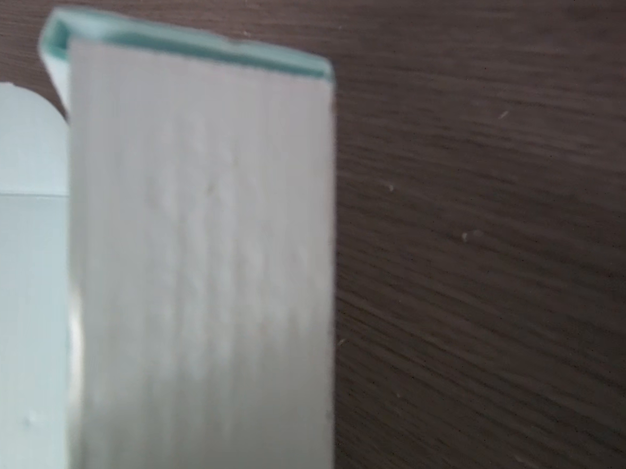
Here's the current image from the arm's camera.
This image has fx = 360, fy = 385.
What's the camera depth reading for point (496, 400)?

11.0 centimeters

Depth to point (592, 208), please.

10.8 centimeters

Any idea how far point (438, 443) is from point (496, 400)?

2.0 centimeters

How far back from the lens is point (504, 165)?

11.4 centimeters

How far is point (521, 147) from where the picture was taken?

11.3 centimeters

Depth to point (613, 381), please.

10.4 centimeters

how far apart point (551, 315) and point (592, 208)

2.6 centimeters

Is the gap between the camera and point (551, 315) smaller than 8 centimeters? Reply YES or NO.

NO

